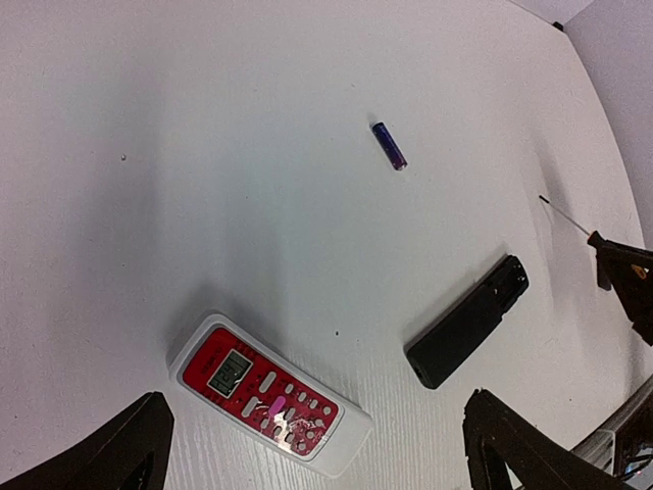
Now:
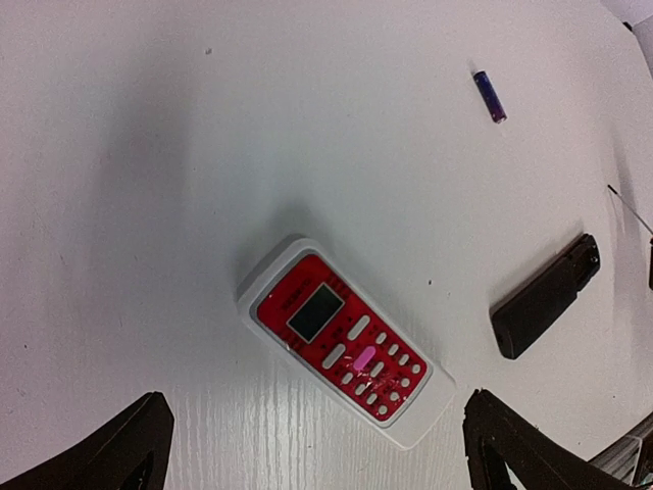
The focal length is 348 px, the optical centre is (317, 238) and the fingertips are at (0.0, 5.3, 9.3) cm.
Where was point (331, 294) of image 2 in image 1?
[240, 357]
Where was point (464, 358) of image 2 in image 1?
[381, 395]
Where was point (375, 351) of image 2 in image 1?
[286, 400]
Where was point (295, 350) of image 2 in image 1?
[217, 404]
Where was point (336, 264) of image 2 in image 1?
[241, 333]
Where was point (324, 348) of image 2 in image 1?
[241, 401]
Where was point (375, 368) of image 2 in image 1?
[288, 413]
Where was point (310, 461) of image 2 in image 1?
out of view
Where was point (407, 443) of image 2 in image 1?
[334, 472]
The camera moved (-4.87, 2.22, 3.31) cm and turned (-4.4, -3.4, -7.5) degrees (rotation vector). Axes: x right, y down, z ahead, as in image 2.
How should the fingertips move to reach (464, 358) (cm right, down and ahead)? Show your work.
Same point in image 1: (381, 395)
Lens distortion: too large to triangulate
Depth by eye ~ 20.5 cm
Right of the camera ~ 9.7 cm
Down from the camera ~ 7.8 cm
From the fingertips = (right, down, depth) - fingertips = (9.7, 7.8, 20.5) - (0.0, 5.3, 9.3) = (9.7, 2.5, 11.2) cm
Would closing now pinch that exact spot? no
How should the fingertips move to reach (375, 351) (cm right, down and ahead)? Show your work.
Same point in image 1: (286, 400)
Lens distortion: too large to triangulate
Depth by eye ~ 17.2 cm
Right of the camera ~ 3.0 cm
Down from the camera ~ 5.8 cm
From the fingertips = (right, down, depth) - fingertips = (3.0, 5.8, 17.2) - (0.0, 5.3, 9.3) = (3.0, 0.5, 7.9) cm
Would closing now pinch that exact spot? no
